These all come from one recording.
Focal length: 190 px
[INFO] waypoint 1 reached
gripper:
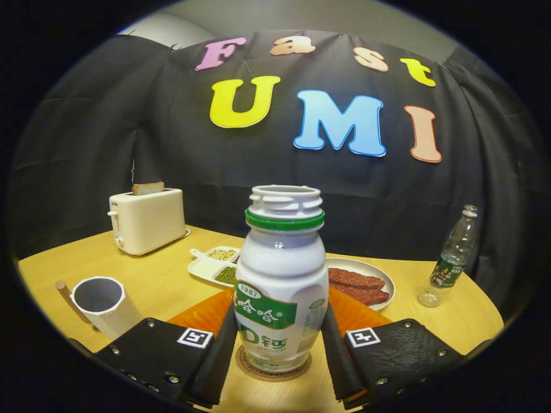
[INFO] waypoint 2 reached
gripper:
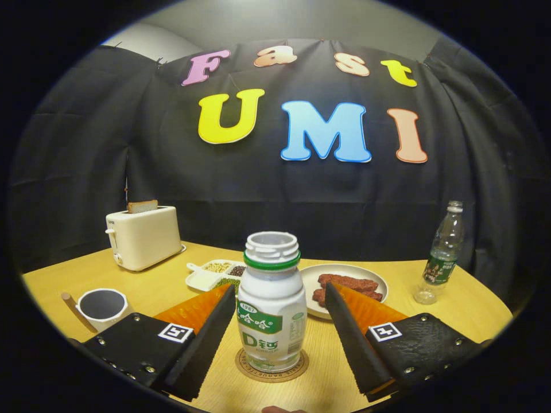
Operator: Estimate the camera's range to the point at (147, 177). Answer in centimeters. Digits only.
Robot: 87.0
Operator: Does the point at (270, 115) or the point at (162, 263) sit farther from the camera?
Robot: point at (270, 115)
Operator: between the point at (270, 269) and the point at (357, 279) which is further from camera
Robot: point at (357, 279)
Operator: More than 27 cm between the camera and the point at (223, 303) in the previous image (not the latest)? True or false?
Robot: false
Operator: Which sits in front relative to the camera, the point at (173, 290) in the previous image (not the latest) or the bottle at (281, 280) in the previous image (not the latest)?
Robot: bottle at (281, 280) in the previous image (not the latest)
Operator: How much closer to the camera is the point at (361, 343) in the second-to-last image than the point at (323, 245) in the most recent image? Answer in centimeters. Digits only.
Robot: 65.0
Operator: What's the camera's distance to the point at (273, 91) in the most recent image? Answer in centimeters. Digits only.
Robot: 71.2
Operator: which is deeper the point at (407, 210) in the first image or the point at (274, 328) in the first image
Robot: point at (407, 210) in the first image
